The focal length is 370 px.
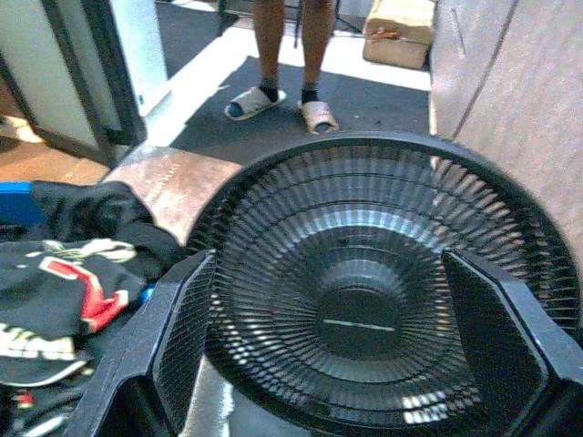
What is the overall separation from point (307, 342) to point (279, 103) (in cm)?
112.7

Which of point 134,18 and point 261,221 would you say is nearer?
point 261,221

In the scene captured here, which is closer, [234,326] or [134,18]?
[234,326]

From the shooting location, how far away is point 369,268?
299mm

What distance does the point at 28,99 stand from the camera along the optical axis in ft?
3.351

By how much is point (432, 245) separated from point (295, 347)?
16.9 centimetres

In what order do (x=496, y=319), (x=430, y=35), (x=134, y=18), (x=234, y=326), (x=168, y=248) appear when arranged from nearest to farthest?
(x=496, y=319) < (x=168, y=248) < (x=234, y=326) < (x=134, y=18) < (x=430, y=35)

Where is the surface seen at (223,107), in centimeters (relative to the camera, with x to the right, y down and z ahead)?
(-22.8, -38.8, 130.7)

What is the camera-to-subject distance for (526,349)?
70 millimetres

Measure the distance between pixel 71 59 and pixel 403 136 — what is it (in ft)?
3.040

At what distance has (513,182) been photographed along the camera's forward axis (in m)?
0.247

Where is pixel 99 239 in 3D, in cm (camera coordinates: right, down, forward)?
(-14.7, 1.7, 29.0)

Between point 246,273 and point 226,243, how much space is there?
1.33 inches

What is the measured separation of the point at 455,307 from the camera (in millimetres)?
106

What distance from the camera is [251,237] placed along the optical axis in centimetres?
31.3

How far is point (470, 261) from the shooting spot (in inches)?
3.83

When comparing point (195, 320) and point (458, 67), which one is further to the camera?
point (458, 67)

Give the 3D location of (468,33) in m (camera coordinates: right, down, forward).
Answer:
(0.499, -0.510, 1.010)

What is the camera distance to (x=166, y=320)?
77 millimetres

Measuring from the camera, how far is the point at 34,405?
0.731ft

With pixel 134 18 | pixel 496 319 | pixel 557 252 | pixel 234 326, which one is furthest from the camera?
pixel 134 18

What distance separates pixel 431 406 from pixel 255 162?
28.8 centimetres

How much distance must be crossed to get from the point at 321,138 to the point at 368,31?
58.81 inches
